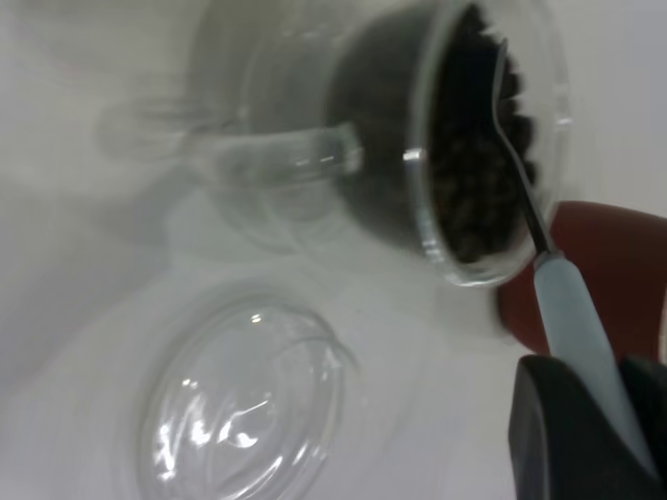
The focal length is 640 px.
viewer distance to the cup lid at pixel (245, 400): 23.5 centimetres
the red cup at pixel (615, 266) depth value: 32.5 centimetres
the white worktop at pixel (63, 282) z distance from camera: 17.8 centimetres
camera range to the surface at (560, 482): 8.3 centimetres
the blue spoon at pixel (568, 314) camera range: 12.5 centimetres
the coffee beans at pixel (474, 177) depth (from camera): 18.3 centimetres
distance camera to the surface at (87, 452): 19.2 centimetres
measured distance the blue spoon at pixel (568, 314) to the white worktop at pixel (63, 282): 13.2 centimetres
